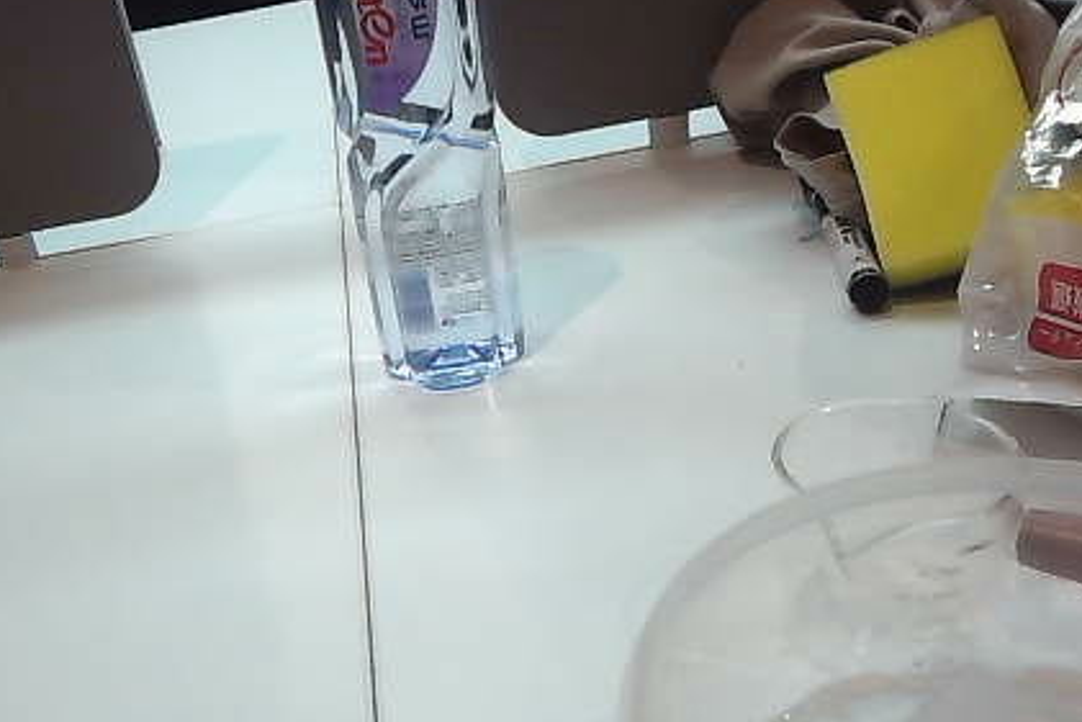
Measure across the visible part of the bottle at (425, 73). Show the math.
Physical size ≈ 5.8 cm
Endpoints: (332, 90), (487, 63)
Size in the image = √((487 − 332)² + (90 − 63)²) = 157 px
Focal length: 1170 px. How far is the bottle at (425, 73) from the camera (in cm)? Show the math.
Depth = focal length × physical size / size in the image = 1170 × 5.8 / 157 = 43.2 cm
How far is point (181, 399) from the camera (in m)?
0.519
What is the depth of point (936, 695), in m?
0.265
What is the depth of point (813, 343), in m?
0.468
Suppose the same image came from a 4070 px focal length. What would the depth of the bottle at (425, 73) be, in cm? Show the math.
Depth = focal length × physical size / size in the image = 4070 × 5.8 / 157 = 150.4 cm
